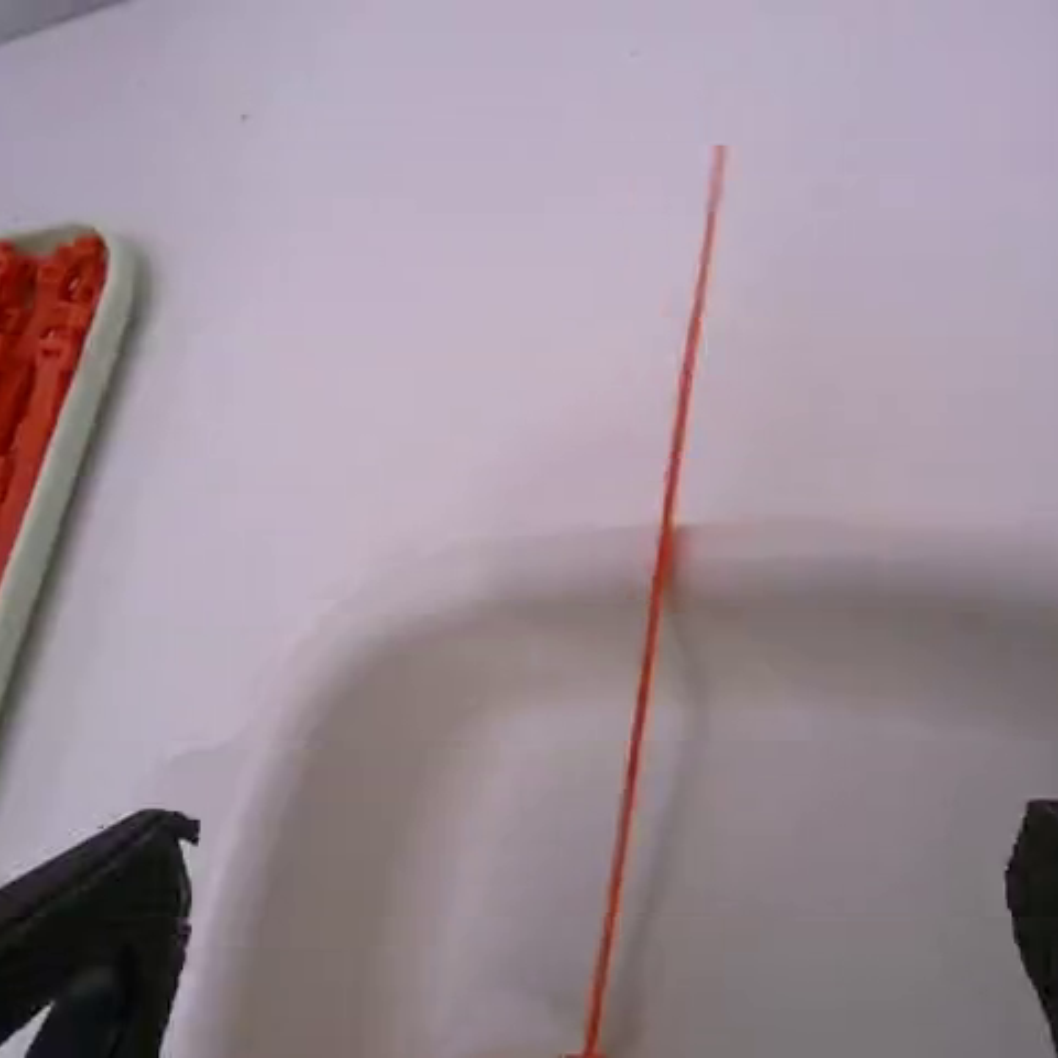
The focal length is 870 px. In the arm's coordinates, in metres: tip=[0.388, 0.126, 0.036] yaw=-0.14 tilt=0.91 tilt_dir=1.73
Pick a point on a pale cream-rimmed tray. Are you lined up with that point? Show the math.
Pale cream-rimmed tray: pixel (20, 565)
Going straight down, the gripper lands at: (745, 873)
Error right in the picture ≈ -0.197 m
Error up in the picture ≈ 0.082 m
Picture right, in the arm's axes = (cos(yaw), sin(yaw)) = (cos(-0.14), sin(-0.14)) = (0.990, -0.140)
Picture up, in the arm's axes = (-sin(yaw), cos(yaw)) = (0.140, 0.990)
Move = error right * picture right + error up * picture up = -0.197 * (0.990, -0.140) + 0.082 * (0.140, 0.990) = (-0.184, 0.109) m
Goal = tip + move = (0.388, 0.126) + (-0.184, 0.109) = (0.204, 0.235) m
Length of the move = sqrt((-0.184)^2 + 0.109^2) = 0.214 m
Lined up (within 0.02 m)? 0.214 >= 0.02, so no
